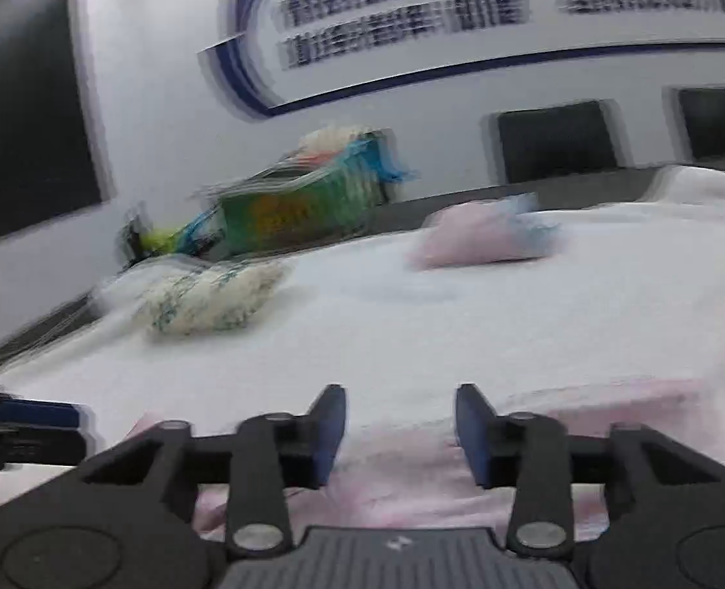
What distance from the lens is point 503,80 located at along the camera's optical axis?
238.9cm

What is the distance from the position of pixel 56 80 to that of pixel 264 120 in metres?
1.32

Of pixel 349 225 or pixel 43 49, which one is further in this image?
pixel 43 49

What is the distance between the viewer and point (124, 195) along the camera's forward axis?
2.69 m

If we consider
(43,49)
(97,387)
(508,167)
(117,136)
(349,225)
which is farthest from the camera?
(117,136)

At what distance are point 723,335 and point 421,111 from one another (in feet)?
8.28

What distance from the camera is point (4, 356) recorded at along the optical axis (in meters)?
0.65

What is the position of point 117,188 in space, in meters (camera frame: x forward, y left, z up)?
(2.645, 1.512, 0.633)

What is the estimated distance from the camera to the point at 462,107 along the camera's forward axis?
2.49 metres

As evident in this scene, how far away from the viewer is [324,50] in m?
2.56

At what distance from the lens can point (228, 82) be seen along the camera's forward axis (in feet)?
9.00

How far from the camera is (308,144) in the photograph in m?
2.02

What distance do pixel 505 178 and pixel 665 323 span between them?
1443mm

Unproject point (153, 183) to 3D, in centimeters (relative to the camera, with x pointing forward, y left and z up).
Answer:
(295.0, 139.8, 72.5)

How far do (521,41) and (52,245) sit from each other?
9.001 feet

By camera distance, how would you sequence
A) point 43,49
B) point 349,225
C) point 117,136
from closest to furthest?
point 349,225
point 43,49
point 117,136

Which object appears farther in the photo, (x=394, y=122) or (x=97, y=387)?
(x=394, y=122)

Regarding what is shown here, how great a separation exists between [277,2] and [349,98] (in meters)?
0.78

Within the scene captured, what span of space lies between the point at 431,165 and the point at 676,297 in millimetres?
2420

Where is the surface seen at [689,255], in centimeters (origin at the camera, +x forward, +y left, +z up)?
(40.0, -32.4, 3.7)

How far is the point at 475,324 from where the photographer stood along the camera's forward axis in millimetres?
392

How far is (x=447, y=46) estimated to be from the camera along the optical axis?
2.40 m
